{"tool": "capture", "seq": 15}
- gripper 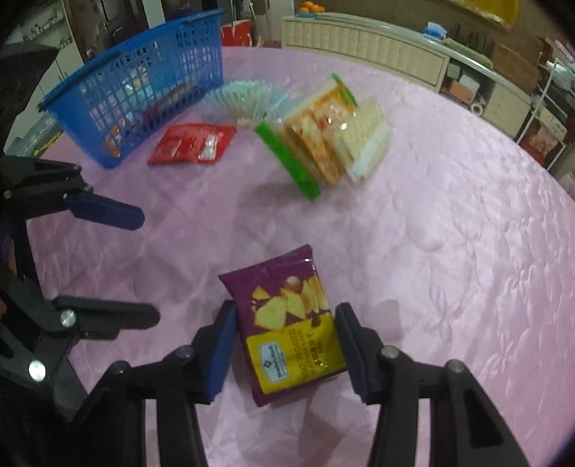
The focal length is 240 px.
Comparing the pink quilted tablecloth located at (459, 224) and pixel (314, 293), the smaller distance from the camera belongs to pixel (314, 293).
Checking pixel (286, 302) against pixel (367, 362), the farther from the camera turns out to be pixel (286, 302).
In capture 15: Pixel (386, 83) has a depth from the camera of 30.5 cm.
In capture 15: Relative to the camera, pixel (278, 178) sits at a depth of 19.5 cm.
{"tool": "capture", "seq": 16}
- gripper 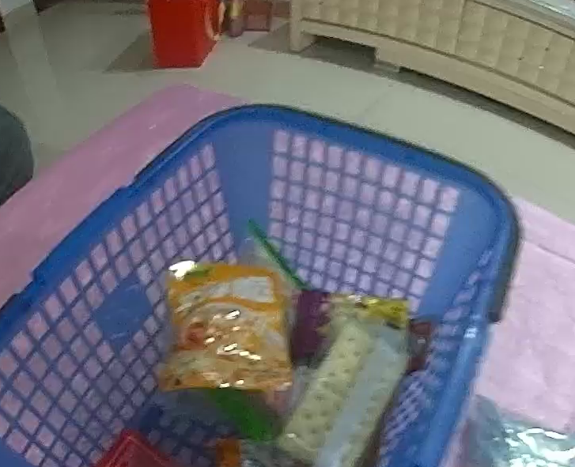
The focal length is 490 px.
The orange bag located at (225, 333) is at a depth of 22.5 cm.
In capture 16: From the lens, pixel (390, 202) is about 27.0 cm away.
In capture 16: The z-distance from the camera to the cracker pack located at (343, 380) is 24.1 cm.
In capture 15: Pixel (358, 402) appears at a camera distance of 10.8 cm.
